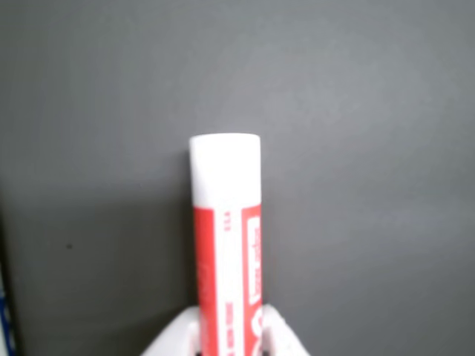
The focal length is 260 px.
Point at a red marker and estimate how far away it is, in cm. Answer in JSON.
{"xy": [225, 159], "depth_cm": 5.8}
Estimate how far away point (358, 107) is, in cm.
7.7
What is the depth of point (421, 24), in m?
0.07
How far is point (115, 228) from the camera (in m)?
0.08
